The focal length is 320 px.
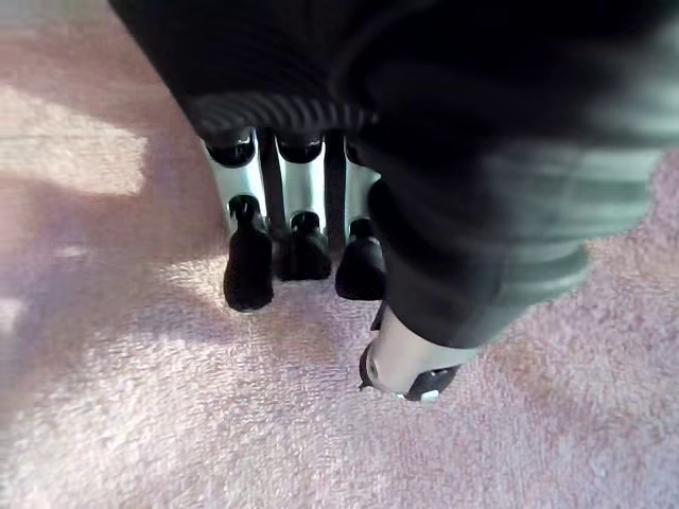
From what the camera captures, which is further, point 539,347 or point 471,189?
point 539,347

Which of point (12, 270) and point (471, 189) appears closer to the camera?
point (471, 189)

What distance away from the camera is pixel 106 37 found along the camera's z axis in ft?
0.352

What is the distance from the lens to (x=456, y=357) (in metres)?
0.079

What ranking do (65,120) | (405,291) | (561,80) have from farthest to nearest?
1. (65,120)
2. (405,291)
3. (561,80)

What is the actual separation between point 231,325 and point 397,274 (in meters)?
0.096

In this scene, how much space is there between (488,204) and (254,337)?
11.8 centimetres

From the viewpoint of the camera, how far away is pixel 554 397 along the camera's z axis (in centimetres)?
15.0

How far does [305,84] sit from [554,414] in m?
0.173

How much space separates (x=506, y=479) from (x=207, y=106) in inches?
7.37

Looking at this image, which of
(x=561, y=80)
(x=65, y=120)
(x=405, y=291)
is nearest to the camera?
(x=561, y=80)

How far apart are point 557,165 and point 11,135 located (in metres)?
0.164

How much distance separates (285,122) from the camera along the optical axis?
0.280 feet

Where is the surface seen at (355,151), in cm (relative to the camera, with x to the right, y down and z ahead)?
(0.2, -3.2, 8.9)

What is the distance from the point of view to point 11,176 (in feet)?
0.367

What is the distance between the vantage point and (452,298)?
0.063 metres

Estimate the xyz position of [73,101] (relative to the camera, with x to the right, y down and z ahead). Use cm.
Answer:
(-9.6, -5.8, 11.1)

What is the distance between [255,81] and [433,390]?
0.094 meters

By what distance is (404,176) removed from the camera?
5.9 centimetres

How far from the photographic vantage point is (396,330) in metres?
0.081

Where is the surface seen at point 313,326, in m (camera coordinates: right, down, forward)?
(-0.015, 0.027, 0.145)

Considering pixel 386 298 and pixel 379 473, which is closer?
pixel 386 298

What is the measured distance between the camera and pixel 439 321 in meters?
0.070
